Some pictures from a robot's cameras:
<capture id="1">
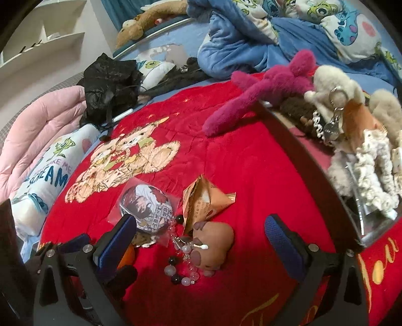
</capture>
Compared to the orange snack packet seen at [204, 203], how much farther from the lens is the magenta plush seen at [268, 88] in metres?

0.066 meters.

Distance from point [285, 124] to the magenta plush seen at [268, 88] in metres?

0.060 meters.

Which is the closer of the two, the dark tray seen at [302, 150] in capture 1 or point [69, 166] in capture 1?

The dark tray seen at [302, 150] in capture 1.

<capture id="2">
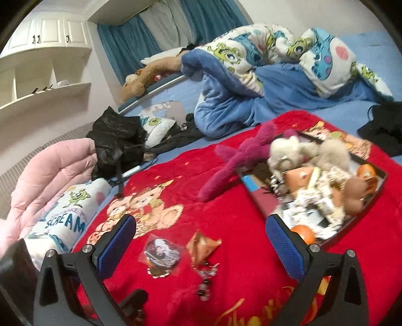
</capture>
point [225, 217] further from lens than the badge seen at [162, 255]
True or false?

True.

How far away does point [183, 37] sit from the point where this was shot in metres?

1.327 meters.

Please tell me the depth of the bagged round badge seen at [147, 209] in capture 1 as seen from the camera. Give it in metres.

0.148 meters.

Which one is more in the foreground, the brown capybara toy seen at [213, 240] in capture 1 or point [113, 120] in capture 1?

The brown capybara toy seen at [213, 240] in capture 1.

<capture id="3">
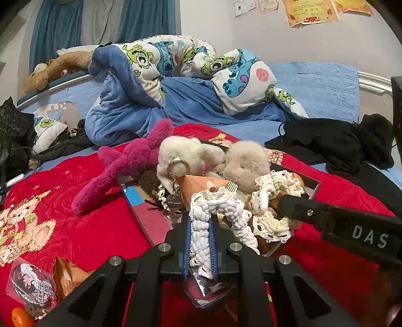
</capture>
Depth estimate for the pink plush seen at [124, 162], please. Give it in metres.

0.242 meters.

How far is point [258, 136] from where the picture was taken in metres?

0.537 meters.

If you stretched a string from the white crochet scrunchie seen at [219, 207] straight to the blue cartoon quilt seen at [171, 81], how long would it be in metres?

0.836 meters.

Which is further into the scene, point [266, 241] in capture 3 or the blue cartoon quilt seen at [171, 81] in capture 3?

The blue cartoon quilt seen at [171, 81] in capture 3.

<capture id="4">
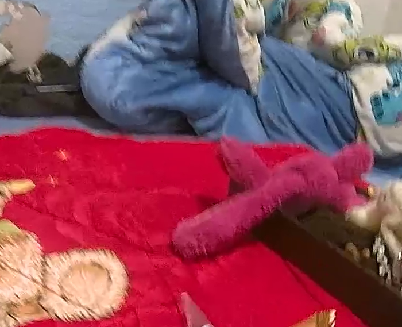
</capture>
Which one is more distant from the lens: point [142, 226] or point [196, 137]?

Point [196, 137].

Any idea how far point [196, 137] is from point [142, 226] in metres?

0.495 meters.

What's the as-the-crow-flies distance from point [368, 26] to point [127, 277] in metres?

1.534 meters.

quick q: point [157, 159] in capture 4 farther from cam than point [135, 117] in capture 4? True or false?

False.

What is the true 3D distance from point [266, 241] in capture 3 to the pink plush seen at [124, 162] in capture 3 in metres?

0.230 meters.

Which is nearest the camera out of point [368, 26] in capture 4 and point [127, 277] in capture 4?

Point [127, 277] in capture 4.

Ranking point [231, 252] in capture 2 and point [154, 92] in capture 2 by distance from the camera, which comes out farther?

Point [154, 92] in capture 2.

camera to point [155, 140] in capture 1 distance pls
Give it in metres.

0.335 meters.

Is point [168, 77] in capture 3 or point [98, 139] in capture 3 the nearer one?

Point [98, 139] in capture 3.

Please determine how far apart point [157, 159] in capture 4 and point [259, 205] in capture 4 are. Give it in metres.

0.256 meters.

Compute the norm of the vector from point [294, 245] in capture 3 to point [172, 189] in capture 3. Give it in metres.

0.156 meters.

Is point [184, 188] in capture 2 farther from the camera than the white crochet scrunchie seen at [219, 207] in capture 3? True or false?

True.

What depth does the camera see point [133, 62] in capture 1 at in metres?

0.913 meters.

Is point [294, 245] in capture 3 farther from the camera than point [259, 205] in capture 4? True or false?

False.

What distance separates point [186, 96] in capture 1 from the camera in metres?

0.504 meters.

